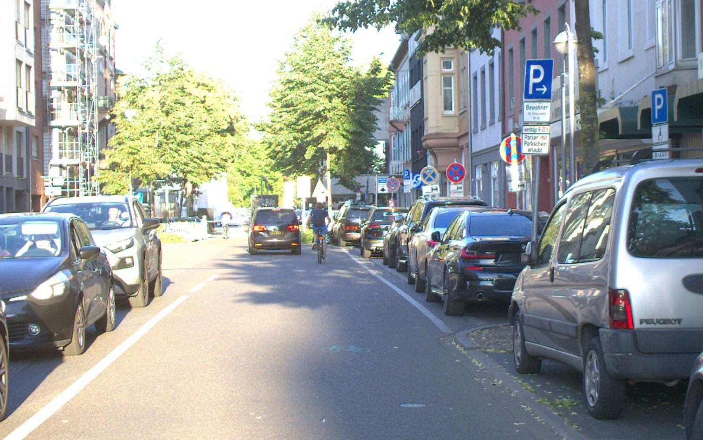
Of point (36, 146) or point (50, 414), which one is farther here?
point (36, 146)

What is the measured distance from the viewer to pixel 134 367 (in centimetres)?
1389

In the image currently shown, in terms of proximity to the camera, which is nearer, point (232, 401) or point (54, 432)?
point (54, 432)

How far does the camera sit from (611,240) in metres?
10.2

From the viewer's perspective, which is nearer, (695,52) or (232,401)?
(232,401)

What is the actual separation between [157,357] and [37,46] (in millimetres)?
54831

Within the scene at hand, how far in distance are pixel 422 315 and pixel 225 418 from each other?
9.88m

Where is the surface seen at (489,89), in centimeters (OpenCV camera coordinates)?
(522, -487, 5599)

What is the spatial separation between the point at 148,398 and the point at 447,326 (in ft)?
25.0

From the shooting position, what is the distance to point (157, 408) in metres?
11.2

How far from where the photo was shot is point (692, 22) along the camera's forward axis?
24.1m

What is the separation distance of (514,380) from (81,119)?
226 feet

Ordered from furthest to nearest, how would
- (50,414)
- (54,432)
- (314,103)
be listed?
(314,103) → (50,414) → (54,432)

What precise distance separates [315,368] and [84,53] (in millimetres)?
67969

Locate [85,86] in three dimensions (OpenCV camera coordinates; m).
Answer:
(-13.85, -6.90, 77.24)

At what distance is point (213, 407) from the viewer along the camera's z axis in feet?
36.7

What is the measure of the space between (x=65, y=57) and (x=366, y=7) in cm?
6328

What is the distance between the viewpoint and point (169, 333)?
17.5 meters

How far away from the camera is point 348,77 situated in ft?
234

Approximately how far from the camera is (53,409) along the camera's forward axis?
11.1 metres

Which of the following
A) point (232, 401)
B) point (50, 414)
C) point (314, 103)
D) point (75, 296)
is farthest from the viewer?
point (314, 103)

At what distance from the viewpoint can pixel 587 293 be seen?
10.6m

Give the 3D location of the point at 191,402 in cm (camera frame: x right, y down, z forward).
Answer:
(-123, 140, 1145)
